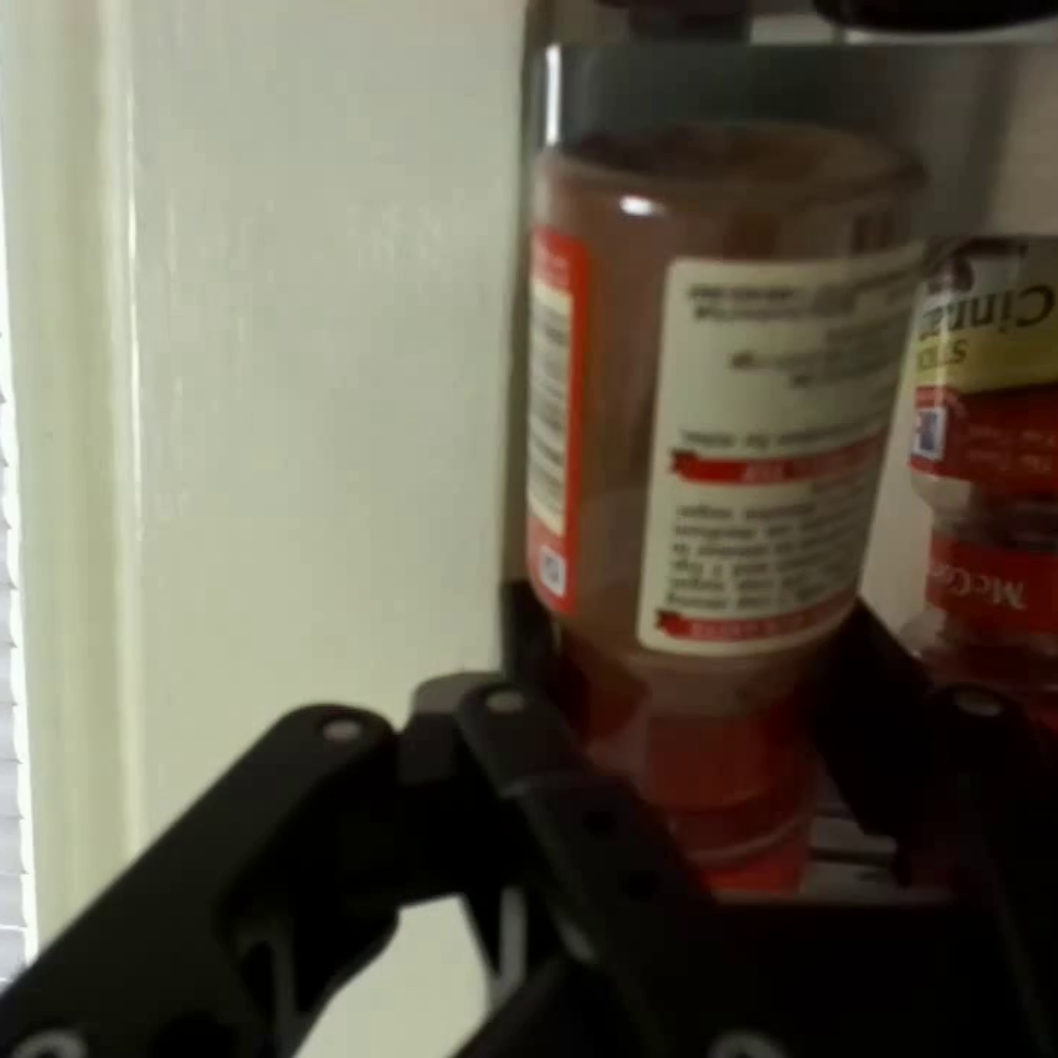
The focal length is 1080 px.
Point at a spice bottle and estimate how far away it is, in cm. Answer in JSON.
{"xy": [722, 252], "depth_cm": 11.5}
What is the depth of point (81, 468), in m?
0.349
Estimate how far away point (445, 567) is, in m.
0.232
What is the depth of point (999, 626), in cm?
19.2
